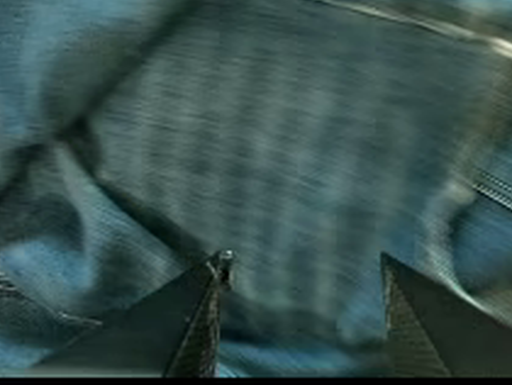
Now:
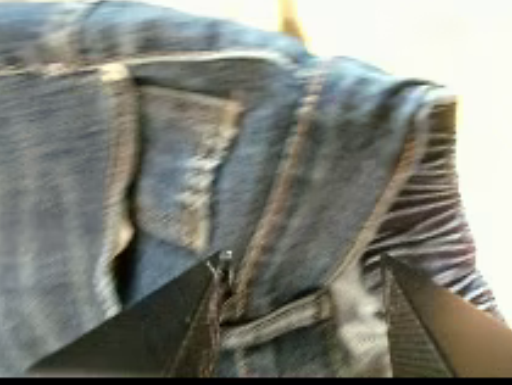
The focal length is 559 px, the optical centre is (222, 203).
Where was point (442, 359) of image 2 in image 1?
on the gripper
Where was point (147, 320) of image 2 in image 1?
on the gripper
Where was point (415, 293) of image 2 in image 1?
on the gripper
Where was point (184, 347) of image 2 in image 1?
on the gripper
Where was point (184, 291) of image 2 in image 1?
on the gripper
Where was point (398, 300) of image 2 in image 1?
on the gripper
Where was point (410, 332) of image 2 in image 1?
on the gripper
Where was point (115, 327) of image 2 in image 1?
on the gripper
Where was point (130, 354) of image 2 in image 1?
on the gripper
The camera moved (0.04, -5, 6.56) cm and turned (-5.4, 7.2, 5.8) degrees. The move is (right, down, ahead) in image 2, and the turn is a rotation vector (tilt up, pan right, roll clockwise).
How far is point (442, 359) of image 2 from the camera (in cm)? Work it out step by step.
In image 1: it moves with the camera, so can't triangulate
Estimated depth ≈ 11.4 cm
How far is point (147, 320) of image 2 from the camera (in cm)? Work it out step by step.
In image 1: it moves with the camera, so can't triangulate
Estimated depth ≈ 11.7 cm
